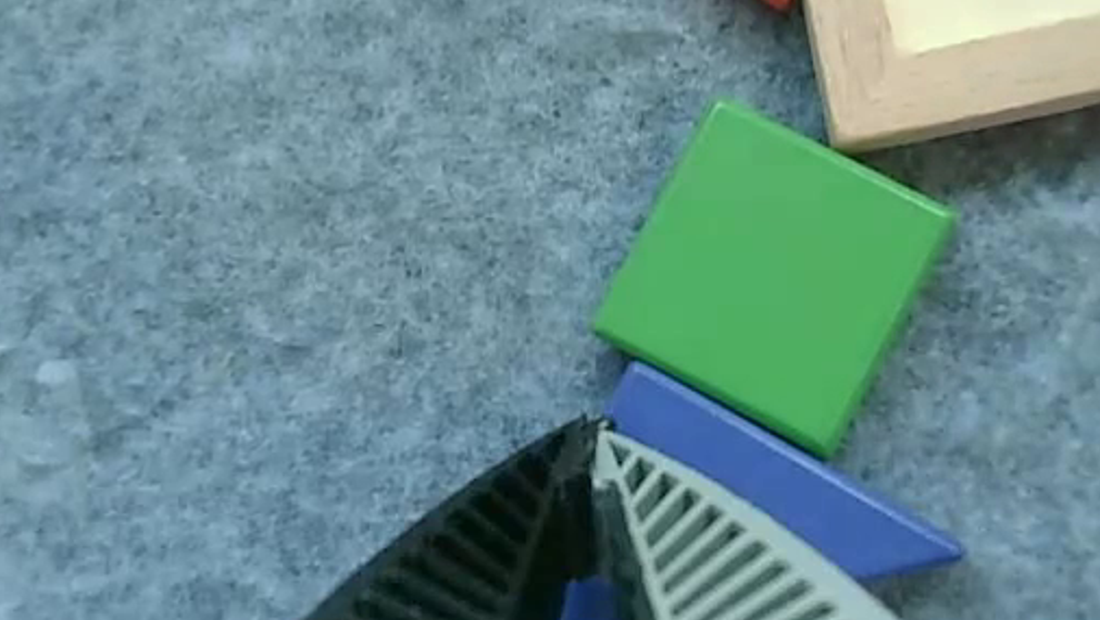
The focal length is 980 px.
- Swinging the camera right or left: which one points it more at the green square at (x=770, y=277)?
= right
- If this photo were printed on thin paper and viewed from the back against a light, which side would the green square at (x=770, y=277) be on, right or left?
= left
